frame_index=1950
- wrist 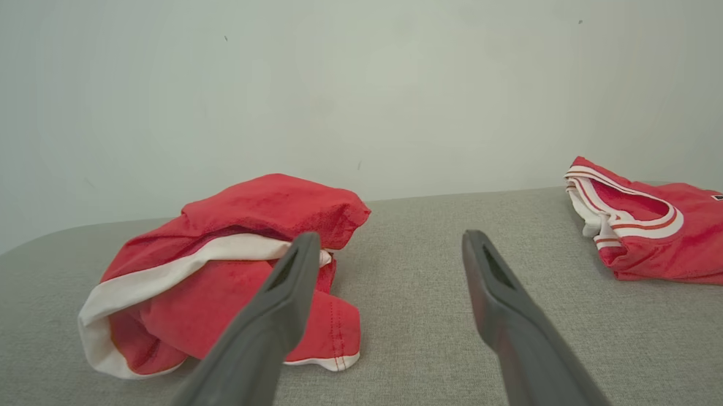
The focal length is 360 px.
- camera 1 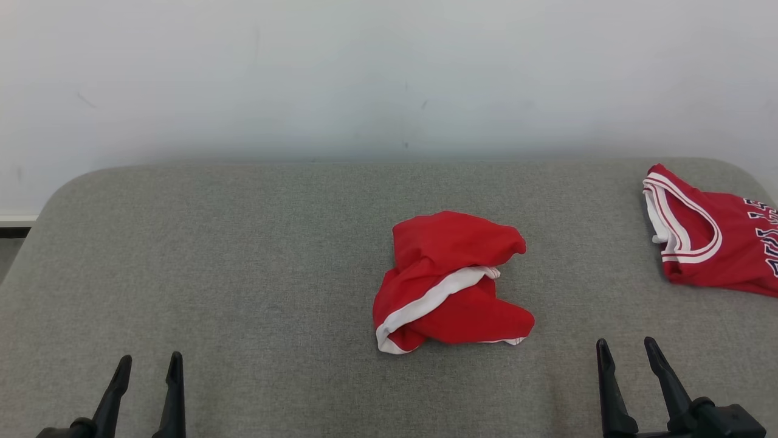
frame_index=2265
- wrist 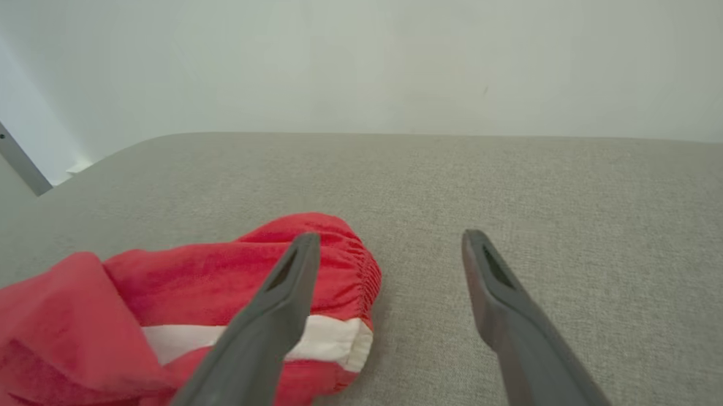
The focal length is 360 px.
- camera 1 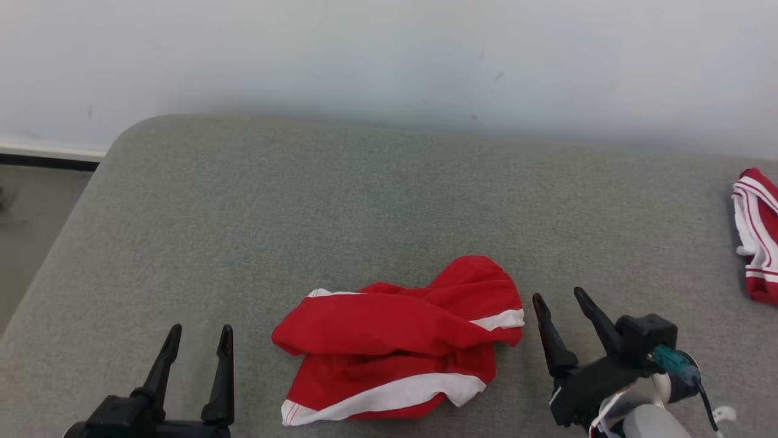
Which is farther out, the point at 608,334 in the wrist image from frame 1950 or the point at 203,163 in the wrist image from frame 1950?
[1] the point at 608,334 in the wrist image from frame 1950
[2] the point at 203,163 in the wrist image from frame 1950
2

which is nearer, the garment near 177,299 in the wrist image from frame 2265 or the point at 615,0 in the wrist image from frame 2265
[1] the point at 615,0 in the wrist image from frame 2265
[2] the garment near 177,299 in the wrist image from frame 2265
2

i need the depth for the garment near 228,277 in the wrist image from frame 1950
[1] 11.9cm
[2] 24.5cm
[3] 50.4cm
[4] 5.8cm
2

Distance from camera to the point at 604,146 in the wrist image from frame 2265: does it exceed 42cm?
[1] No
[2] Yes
1

